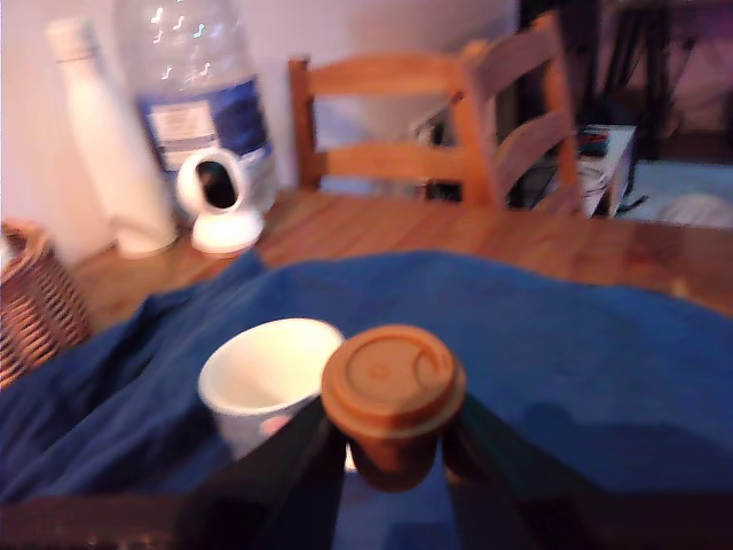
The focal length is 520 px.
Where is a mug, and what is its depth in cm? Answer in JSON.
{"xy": [269, 377], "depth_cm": 33.0}
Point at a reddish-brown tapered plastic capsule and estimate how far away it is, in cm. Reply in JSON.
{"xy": [394, 394], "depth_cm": 9.9}
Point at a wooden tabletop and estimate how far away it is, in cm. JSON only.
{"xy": [482, 235], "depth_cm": 57.9}
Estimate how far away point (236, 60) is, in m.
0.617
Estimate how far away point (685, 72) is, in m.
2.886
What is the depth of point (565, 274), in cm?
49.0
